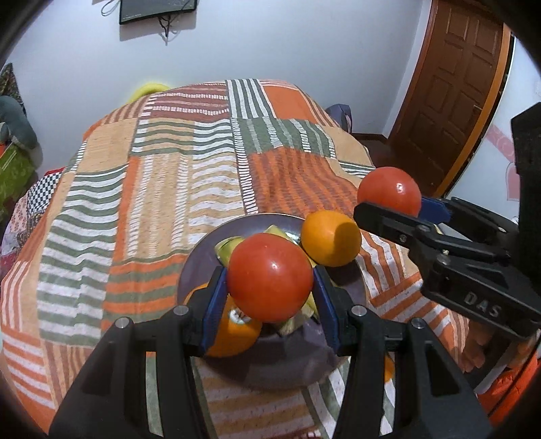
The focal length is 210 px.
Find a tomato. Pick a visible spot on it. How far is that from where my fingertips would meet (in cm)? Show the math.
Where the fingertips would meet: pixel (271, 271), depth ≈ 13.1 cm
Tomato: pixel (269, 272), depth ≈ 9.5 cm
Forward = object depth − fingertip depth = 9.5 − 13.1 = -3.6 cm
Right of the fingertips ≈ -0.1 cm
Down from the fingertips ≈ -0.9 cm
Total distance = √(forward² + right² + down²) = √((-3.6)² + (-0.1)² + (-0.9)²) = 3.7 cm
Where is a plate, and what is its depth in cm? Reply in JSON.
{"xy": [299, 359], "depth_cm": 15.7}
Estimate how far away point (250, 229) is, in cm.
23.6
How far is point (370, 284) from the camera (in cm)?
21.3
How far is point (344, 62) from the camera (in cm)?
112.9
